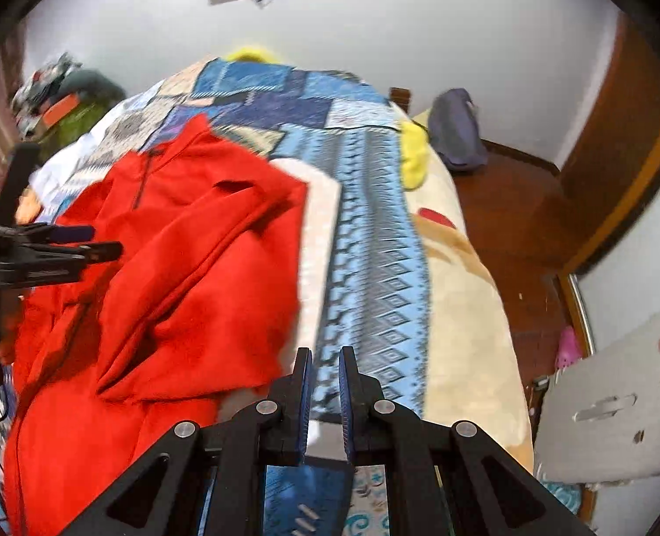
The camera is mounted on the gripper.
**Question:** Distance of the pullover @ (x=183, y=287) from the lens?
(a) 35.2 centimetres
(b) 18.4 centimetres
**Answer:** b

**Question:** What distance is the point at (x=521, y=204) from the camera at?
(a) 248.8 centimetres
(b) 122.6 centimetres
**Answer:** b

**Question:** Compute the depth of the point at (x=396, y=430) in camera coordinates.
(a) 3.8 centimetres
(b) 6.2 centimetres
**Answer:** b

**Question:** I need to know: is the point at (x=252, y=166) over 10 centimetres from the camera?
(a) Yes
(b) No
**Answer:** a

